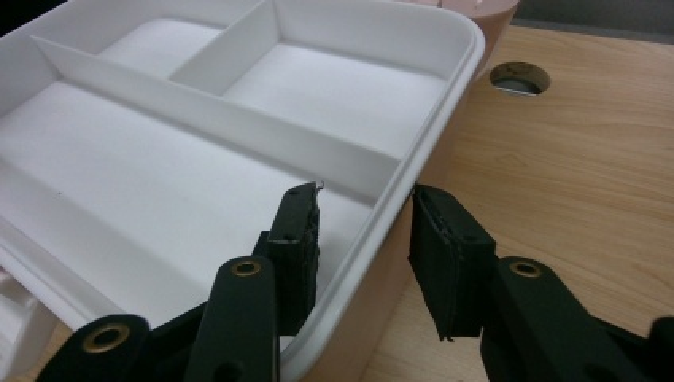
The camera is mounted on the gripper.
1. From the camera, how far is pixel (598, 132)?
0.256 m.
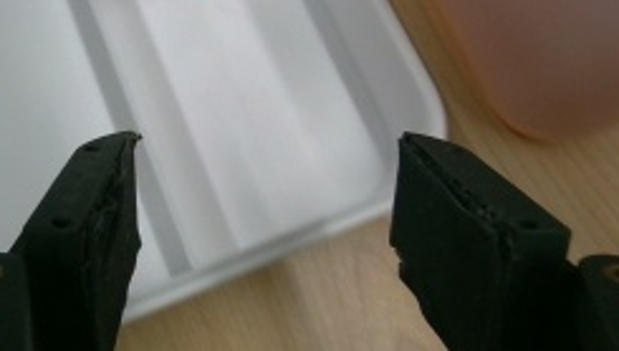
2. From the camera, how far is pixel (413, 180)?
0.097 m.
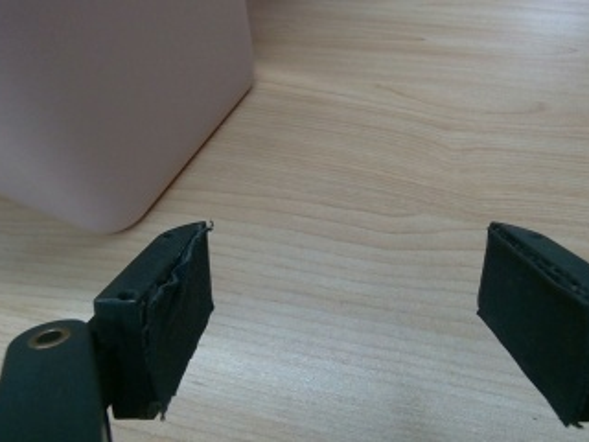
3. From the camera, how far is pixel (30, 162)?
0.153 m.
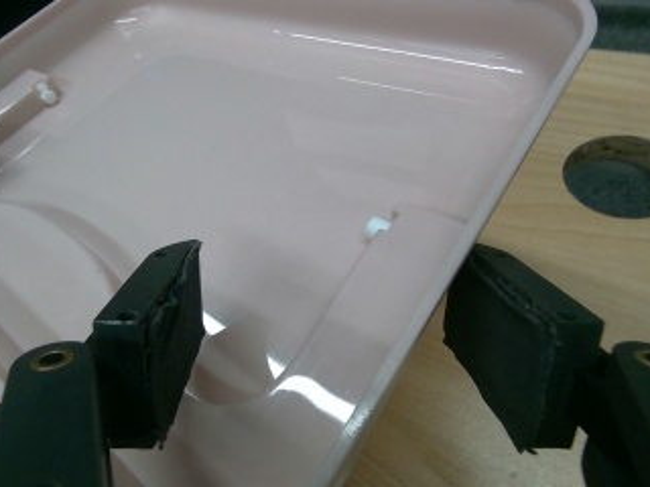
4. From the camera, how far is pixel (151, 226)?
0.158 m.
